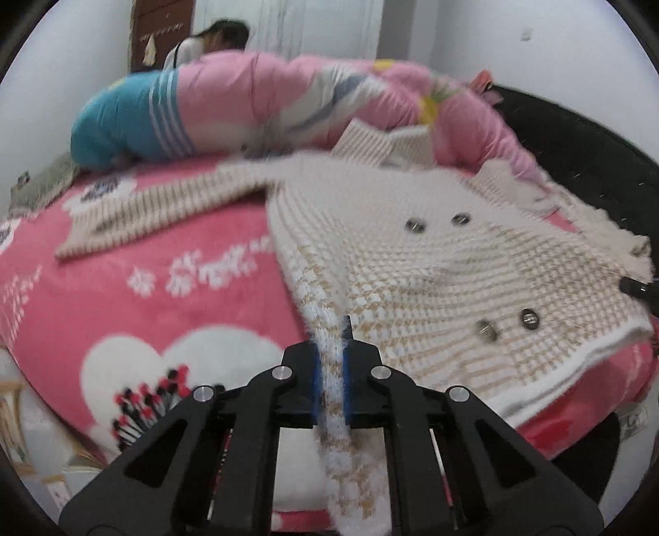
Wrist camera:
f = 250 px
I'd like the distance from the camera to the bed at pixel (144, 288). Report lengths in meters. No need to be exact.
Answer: About 0.21 m.
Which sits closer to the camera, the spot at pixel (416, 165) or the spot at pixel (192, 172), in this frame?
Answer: The spot at pixel (192, 172).
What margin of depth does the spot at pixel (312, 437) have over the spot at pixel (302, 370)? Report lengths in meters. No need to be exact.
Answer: About 0.05 m.
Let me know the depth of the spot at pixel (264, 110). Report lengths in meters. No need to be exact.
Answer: About 0.50 m.
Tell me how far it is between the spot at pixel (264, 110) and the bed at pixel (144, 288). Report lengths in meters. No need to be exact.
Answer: About 0.48 m.
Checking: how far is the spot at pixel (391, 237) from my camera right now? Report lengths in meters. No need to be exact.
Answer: About 0.29 m.
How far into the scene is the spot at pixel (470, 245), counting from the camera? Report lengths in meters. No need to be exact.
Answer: About 0.29 m.
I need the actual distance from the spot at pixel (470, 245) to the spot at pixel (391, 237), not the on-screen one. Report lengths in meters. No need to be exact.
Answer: About 0.11 m.
